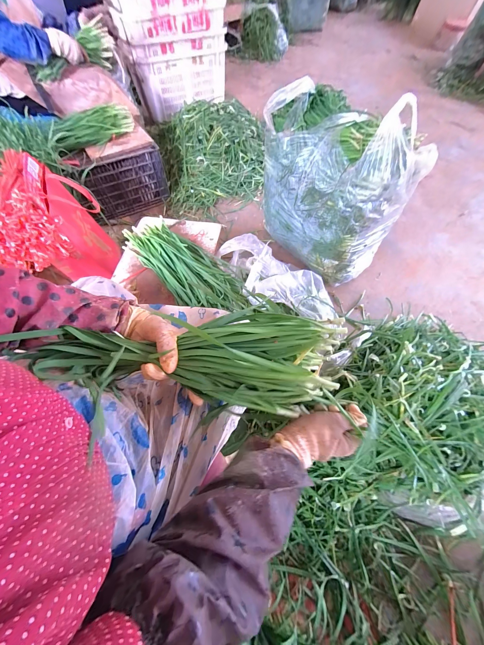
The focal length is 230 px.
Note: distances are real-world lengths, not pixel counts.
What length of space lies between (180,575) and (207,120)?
1.596 meters

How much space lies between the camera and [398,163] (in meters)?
0.615

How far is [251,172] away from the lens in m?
1.276

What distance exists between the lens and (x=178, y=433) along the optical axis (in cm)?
32.2

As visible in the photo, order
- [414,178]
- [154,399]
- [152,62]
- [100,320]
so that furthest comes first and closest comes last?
1. [152,62]
2. [414,178]
3. [154,399]
4. [100,320]

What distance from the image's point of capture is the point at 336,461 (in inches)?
22.73

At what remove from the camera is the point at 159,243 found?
2.312ft

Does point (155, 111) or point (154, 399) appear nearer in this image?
point (154, 399)

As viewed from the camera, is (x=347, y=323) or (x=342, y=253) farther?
(x=347, y=323)

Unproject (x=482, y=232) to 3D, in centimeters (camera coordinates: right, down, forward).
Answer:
(121.2, -45.2, 113.5)

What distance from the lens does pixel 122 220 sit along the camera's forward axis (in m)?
1.150

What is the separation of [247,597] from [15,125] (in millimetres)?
1349

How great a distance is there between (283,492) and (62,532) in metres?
0.209

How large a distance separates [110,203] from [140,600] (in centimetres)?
135.6

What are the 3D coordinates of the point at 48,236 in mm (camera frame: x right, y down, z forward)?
(-524, -234, 611)

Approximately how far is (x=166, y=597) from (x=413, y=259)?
53.69 inches

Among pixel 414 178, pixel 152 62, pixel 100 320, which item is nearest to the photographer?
pixel 100 320

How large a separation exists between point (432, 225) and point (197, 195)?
4.035 ft

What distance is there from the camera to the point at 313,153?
2.336 ft

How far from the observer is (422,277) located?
103.4cm

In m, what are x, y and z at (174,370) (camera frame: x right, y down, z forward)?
(-0.095, 0.068, 0.317)

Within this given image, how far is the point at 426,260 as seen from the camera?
1.074m

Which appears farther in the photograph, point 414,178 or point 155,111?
point 155,111
